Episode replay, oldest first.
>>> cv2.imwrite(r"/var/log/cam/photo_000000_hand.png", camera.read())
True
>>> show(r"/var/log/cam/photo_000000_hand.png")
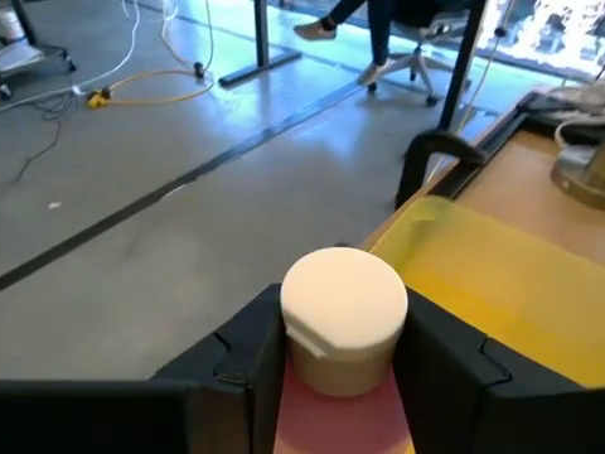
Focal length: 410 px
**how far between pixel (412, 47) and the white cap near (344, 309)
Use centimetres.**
roughly 292 centimetres

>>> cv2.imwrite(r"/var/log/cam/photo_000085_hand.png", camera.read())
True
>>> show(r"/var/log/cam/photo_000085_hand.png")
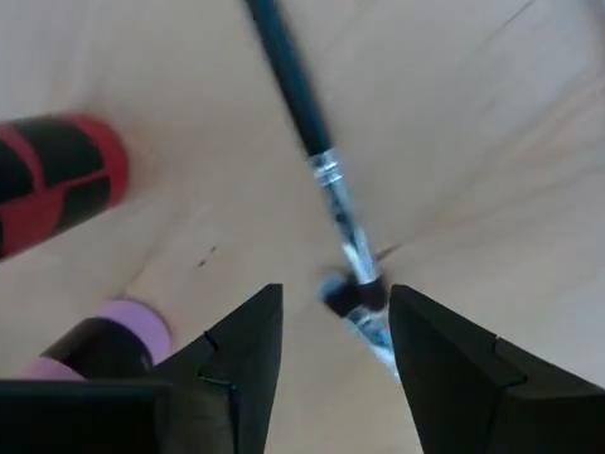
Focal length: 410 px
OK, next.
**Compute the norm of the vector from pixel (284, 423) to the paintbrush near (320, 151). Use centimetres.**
About 11 centimetres, straight-line.

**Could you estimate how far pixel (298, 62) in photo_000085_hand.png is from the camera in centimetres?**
Estimated at 11 centimetres.

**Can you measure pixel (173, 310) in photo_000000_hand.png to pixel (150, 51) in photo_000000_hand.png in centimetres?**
That's roughly 247 centimetres.

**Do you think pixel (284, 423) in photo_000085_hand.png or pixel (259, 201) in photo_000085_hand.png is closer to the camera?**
Pixel (259, 201) in photo_000085_hand.png is closer to the camera.

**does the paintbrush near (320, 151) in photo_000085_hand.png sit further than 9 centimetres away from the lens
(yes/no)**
yes

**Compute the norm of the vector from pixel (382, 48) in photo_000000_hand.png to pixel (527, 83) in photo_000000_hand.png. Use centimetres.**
Estimated: 109 centimetres.

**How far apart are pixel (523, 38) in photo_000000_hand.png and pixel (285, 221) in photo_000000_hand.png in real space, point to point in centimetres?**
My estimate is 236 centimetres.

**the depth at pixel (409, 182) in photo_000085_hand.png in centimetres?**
Pixel (409, 182) in photo_000085_hand.png sits about 12 centimetres away.

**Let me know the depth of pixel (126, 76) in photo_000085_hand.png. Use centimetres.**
The camera is 12 centimetres from pixel (126, 76) in photo_000085_hand.png.

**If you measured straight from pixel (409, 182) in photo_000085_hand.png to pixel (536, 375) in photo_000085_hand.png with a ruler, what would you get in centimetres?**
approx 7 centimetres

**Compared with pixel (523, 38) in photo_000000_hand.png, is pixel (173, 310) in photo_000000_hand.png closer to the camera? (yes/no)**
yes

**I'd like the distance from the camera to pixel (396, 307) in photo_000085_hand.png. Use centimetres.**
Roughly 10 centimetres.

